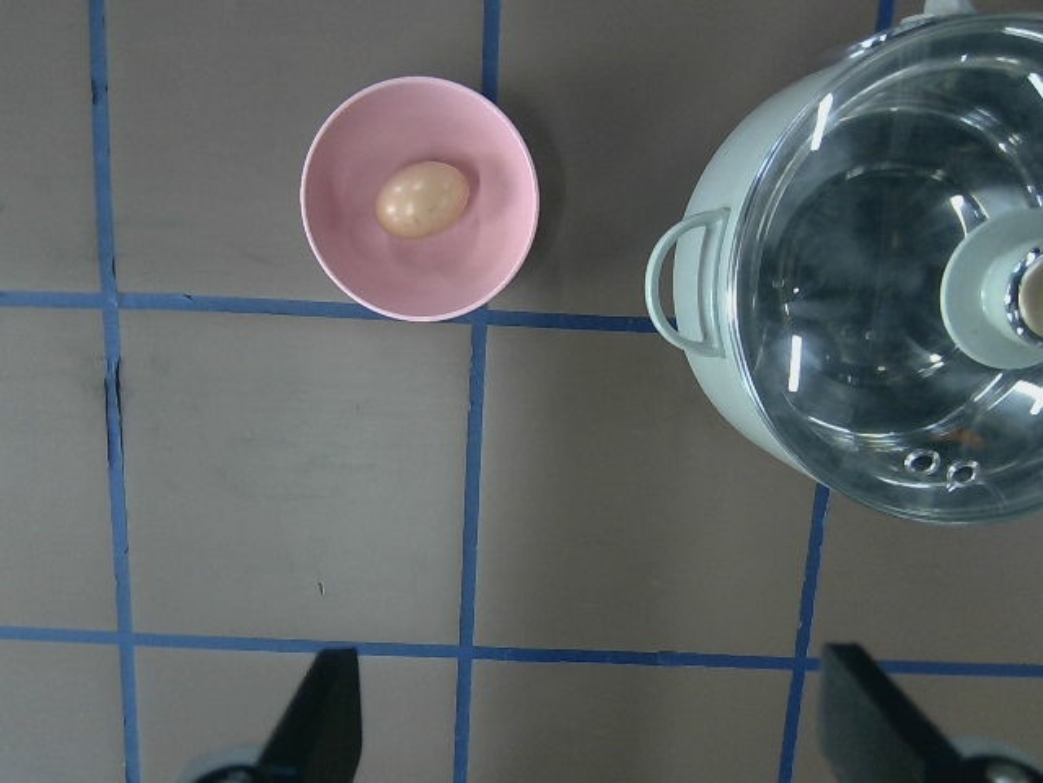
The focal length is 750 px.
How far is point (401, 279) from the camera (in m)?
0.466
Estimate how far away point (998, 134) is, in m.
0.403
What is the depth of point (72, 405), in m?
0.497
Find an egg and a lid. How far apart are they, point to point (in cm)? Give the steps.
Egg: at (424, 196), depth ≈ 44.3 cm
Lid: at (864, 278), depth ≈ 43.3 cm
Difference across the image ≈ 25.9 cm
Depth difference = 44.3 − 43.3 = 1.0 cm
Distance = √(difference across the image² + depth difference²) = √(25.9² + 1.0²) = 25.9 cm
